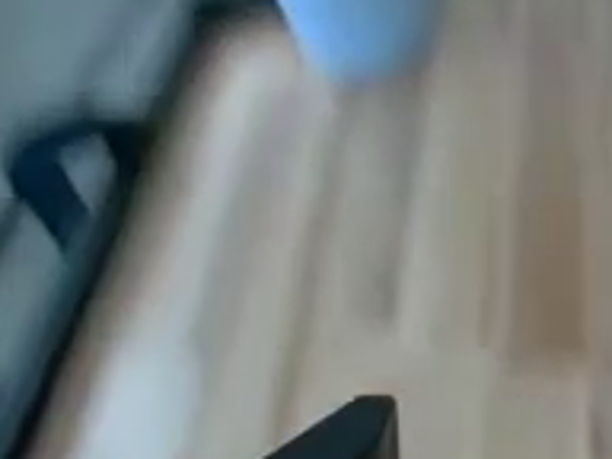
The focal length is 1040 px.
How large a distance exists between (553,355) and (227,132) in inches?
12.89

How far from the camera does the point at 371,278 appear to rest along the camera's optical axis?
1.716ft

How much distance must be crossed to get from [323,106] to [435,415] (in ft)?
0.927

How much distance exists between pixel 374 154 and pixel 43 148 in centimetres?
21.9

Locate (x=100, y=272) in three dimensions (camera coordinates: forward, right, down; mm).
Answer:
(629, -113, 25)

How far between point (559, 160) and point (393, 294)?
112 mm

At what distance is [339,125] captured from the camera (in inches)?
25.36

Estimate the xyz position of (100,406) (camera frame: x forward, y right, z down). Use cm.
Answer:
(54.5, -9.8, 8.8)

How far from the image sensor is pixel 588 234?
1.557 ft

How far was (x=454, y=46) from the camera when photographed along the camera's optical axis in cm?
65.5

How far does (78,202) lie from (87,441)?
202 mm

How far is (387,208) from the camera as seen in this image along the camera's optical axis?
0.559 meters

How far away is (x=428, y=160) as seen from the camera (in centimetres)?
57.5

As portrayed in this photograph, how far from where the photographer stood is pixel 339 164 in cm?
61.4

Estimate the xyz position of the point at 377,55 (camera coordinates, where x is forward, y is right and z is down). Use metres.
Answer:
(0.673, 0.048, -0.111)

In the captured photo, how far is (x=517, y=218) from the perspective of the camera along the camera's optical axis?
50.6 centimetres

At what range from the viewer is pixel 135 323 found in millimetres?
585
